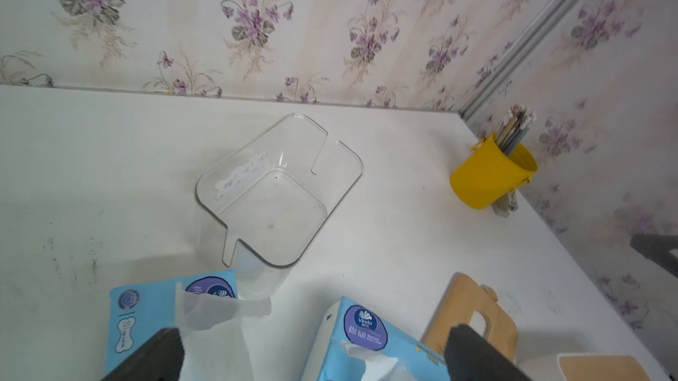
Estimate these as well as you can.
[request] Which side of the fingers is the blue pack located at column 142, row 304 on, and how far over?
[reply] My estimate is 14.0 cm to the left.
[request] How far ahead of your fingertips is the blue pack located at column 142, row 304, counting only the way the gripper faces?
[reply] Estimated 9.7 cm.
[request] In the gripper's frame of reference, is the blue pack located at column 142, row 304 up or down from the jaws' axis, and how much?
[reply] You'd move 9.7 cm down.
